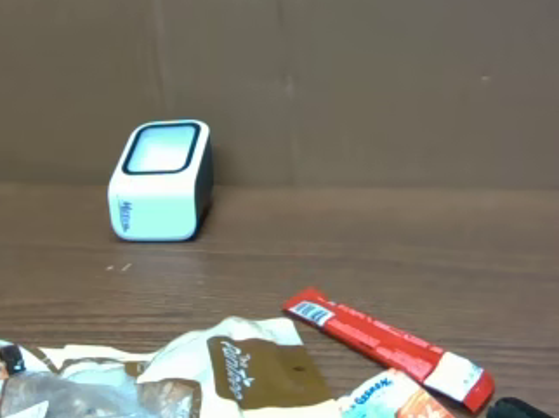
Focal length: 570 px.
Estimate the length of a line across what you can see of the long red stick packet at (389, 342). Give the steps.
True size ≈ 15.4 cm
Edge pixels: (299, 294), (489, 396)
Apparent size = √((489 - 299)² + (396 - 294)²) = 216 px
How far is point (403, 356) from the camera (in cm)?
35.8
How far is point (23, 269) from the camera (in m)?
0.556
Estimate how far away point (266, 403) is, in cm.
30.5
